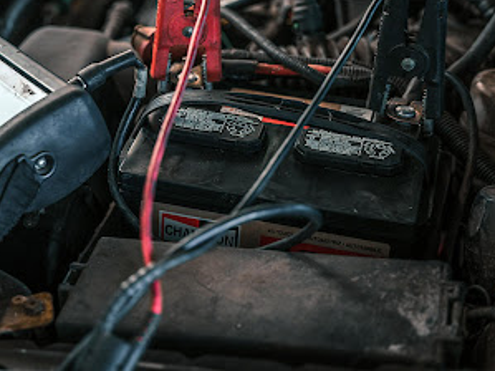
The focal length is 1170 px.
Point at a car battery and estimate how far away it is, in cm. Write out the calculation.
Position in the image: (312, 174)
Opposite edges: (126, 148), (434, 197)
Size in pixels = sqrt((434 - 126)^2 + (197 - 148)^2) = 312 px
Actual size: about 24.4 cm
Distance from the camera = focal length * actual size / size in pixels = 1170 * 24.4 / 312 = 91.5 cm
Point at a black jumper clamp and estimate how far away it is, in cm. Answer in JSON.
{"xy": [411, 58], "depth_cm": 91.0}
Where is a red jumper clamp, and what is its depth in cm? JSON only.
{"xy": [186, 20], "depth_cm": 97.0}
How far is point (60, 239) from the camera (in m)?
0.993
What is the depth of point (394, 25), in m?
0.916
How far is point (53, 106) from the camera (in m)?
0.886
